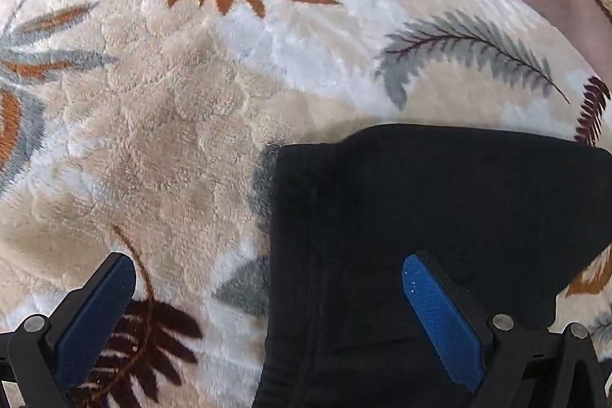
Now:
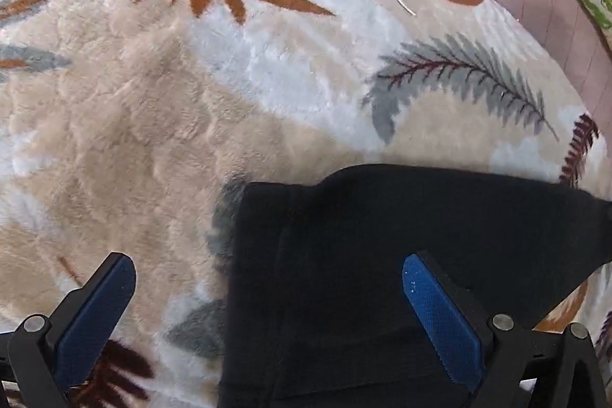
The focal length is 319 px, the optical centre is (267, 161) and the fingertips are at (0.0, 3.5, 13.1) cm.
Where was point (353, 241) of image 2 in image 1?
[378, 194]
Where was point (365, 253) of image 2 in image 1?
[390, 206]
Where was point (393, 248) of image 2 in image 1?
[414, 202]
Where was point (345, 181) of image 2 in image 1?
[366, 140]
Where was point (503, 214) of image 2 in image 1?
[518, 168]
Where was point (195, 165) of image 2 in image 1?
[233, 136]
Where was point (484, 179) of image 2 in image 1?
[497, 136]
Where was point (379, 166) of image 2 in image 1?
[395, 126]
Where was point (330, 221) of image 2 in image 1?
[355, 175]
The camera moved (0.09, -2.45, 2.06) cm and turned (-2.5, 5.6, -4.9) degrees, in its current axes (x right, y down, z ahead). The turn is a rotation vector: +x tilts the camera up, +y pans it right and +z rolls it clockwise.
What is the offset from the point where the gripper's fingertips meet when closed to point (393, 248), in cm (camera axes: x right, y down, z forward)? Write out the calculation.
Same point in image 1: (414, 202)
Lens distortion: too large to triangulate
Depth ≈ 15.1 cm
Right of the camera ≈ 6.5 cm
Down from the camera ≈ 4.5 cm
Offset = (right, down, depth) - fingertips = (6.5, 4.5, 15.1) - (0.0, 3.5, 13.1) = (6.5, 1.0, 2.0) cm
Is that point where the fingertips would close? no
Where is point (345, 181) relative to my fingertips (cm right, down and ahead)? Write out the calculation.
Same point in image 1: (366, 140)
Lens distortion: small
With the camera's turn undone = (366, 140) rotated by (2.5, -5.6, 4.9) degrees = (335, 134)
Disparity in y = 134 - 181 = -47 px
Pixels from centre = 134 - 161 = -27 px
Depth = (focal length * move down - pixels from centre * move ahead) / disparity = (319 * (-2.45) - (-27) * 2.06) / (-47) = (-781.55 - (-55.62)) / (-47) = -725.93 / (-47) = 15.4 cm
Right of the camera = (x - centre x) * depth / focal length = (345 - 267) * 15.4 / 319 = 3.8 cm
Down from the camera = (y - centre y) * depth / focal length = (181 - 161) * 15.4 / 319 = 1.0 cm
Offset = (right, down, depth) - fingertips = (3.8, 1.0, 15.4) - (0.0, 3.5, 13.1) = (3.8, -2.5, 2.3) cm
Is that point where the fingertips would close? no
